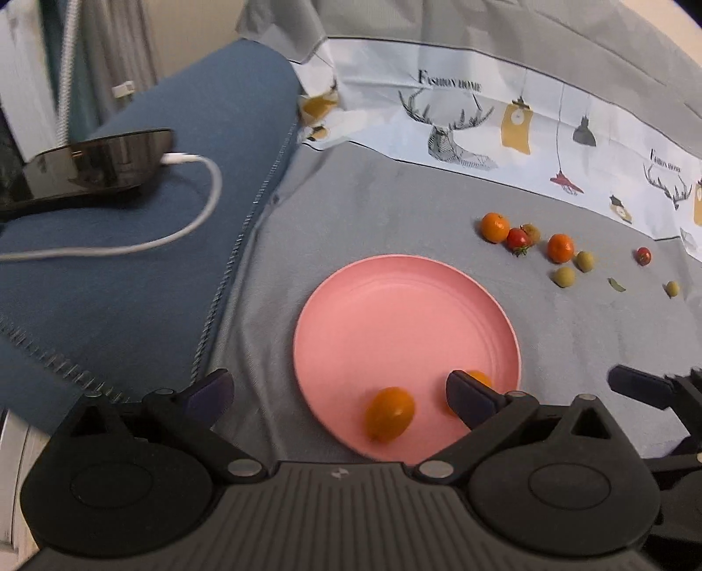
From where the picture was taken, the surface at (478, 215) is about 0.42 m away.
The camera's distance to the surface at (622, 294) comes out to 0.34 m.
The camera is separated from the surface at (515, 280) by 0.35 m.
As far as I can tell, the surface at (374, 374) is 0.27 m from the camera.
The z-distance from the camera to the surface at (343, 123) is 0.53 m.
